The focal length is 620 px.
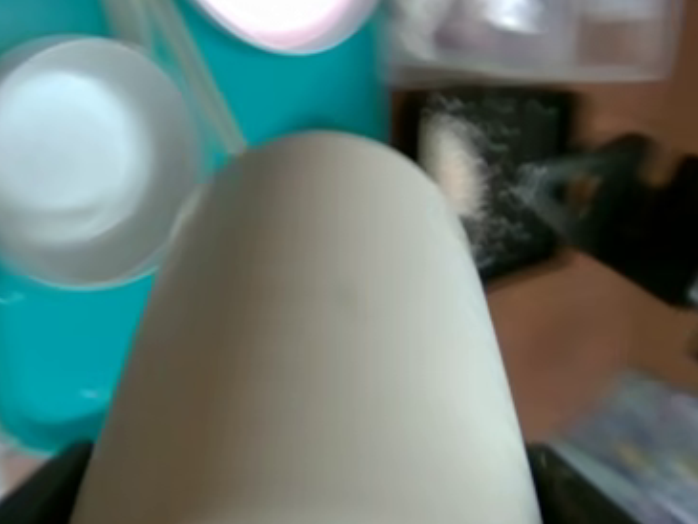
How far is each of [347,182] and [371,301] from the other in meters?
0.026

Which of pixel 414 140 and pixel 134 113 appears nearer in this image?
pixel 134 113

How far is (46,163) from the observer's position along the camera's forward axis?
0.309 meters

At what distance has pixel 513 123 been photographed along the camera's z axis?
625mm

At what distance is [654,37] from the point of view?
689 millimetres

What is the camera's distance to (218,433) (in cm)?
6.7

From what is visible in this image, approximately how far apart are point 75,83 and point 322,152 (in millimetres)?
253

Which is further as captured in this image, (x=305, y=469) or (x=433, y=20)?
(x=433, y=20)

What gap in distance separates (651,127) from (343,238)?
0.888 meters

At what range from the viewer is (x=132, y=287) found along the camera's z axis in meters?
0.363

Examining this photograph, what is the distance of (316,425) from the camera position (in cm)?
6.7

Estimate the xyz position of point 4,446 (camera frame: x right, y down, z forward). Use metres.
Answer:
(-0.184, 0.099, 0.319)

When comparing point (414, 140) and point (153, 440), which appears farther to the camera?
point (414, 140)

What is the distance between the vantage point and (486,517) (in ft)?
0.217

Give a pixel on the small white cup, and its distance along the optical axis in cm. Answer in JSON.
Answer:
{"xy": [324, 368], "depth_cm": 7.2}

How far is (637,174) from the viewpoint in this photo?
30.1cm

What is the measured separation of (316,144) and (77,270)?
24.0 centimetres

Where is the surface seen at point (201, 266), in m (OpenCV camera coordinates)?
(-0.022, 0.001, 0.090)
